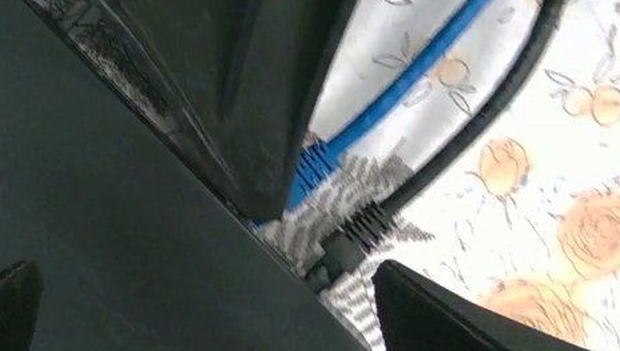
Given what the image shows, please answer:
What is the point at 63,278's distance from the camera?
16.5 cm

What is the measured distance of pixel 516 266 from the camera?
0.675ft

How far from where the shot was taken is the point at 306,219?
19.8 centimetres

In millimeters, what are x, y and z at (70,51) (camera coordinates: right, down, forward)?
(-72, -38, 165)

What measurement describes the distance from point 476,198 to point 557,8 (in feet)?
0.21

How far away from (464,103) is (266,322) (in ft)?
0.32

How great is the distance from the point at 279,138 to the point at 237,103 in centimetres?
1.6

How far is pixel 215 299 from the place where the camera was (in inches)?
6.70

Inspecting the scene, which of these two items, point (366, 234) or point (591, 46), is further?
point (591, 46)

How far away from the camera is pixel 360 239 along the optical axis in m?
0.18

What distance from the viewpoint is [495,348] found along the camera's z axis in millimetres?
92

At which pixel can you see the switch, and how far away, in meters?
(76, 268), 0.165 meters

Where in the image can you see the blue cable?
(450, 42)

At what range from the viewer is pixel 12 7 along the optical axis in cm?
16.2

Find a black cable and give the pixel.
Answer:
(508, 79)

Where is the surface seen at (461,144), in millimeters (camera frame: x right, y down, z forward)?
(44, -9, 181)

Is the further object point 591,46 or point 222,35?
point 591,46

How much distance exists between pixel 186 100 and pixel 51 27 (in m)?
0.05

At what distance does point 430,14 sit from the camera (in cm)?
20.0

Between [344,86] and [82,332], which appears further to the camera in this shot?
[344,86]
